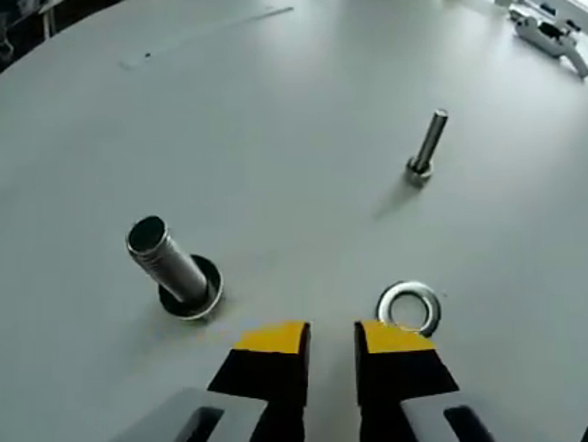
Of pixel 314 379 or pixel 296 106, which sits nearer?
pixel 314 379

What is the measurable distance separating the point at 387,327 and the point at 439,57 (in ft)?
1.217

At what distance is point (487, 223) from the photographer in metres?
0.177

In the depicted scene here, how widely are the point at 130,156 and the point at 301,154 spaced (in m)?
0.144

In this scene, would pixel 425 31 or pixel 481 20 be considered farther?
pixel 481 20

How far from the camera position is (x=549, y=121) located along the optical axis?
24.9cm

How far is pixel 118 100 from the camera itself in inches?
10.57

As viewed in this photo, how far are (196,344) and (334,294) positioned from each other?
0.079m

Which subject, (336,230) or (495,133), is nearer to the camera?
(336,230)

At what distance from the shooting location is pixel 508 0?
0.607m

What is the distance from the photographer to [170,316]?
15.1cm

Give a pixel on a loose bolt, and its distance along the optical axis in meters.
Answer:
(425, 147), 0.170 meters

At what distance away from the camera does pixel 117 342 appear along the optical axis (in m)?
0.140

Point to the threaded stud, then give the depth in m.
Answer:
(175,265), 0.112 m

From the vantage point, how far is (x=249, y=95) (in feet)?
0.850

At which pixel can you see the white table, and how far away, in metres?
[280,99], 0.254 metres

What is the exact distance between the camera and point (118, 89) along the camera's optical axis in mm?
283

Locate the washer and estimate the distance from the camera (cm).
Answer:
(410, 306), 15.0 cm

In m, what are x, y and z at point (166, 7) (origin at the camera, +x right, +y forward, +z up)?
(-0.288, 0.472, 0.436)

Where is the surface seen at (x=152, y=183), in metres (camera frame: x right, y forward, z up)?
(-0.105, 0.202, 0.025)

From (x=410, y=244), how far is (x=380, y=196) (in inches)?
1.54
